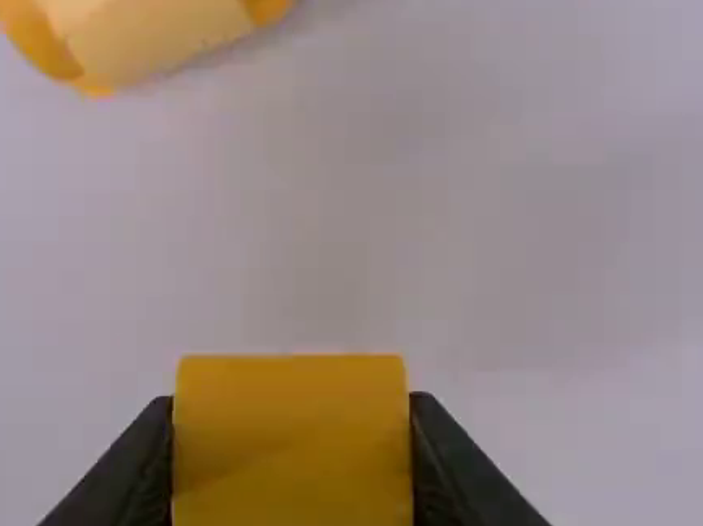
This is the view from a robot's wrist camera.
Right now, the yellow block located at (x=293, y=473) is 12 mm from the gripper tips.
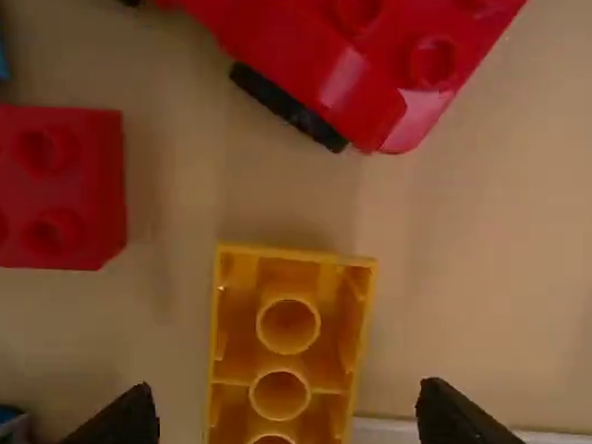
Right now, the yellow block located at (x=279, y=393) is 5 mm from the gripper tips.
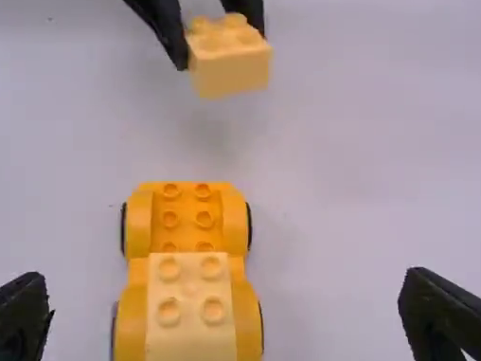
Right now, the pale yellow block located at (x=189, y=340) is 48 mm from the gripper tips.
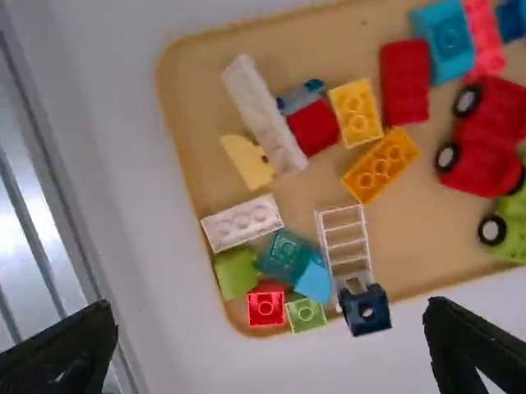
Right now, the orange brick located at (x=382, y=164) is 206 mm from the gripper tips.
